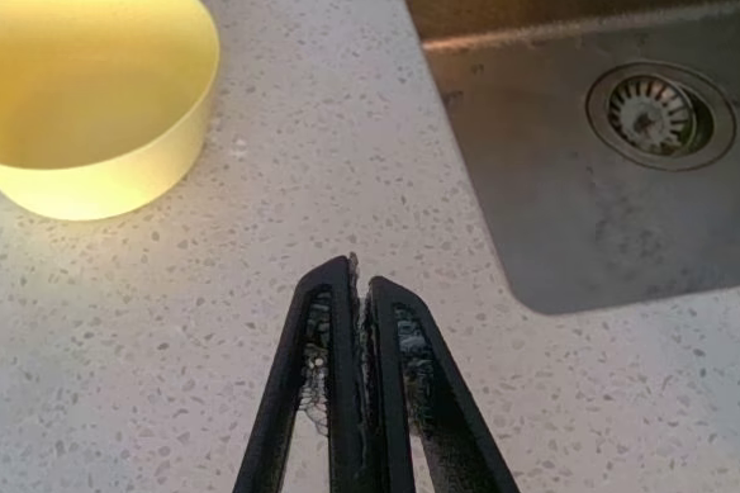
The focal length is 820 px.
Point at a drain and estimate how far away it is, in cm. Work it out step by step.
Position in the image: (657, 109)
Edges: (588, 100), (734, 132)
Size in pixels = √((734 - 588)² + (132 - 100)²) = 149 px
Physical size ≈ 11.4 cm
Distance = focal length · physical size / size in pixels = 820 · 11.4 / 149 = 62.7 cm
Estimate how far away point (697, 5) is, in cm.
70.9
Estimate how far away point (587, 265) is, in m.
0.587
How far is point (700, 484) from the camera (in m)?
0.282
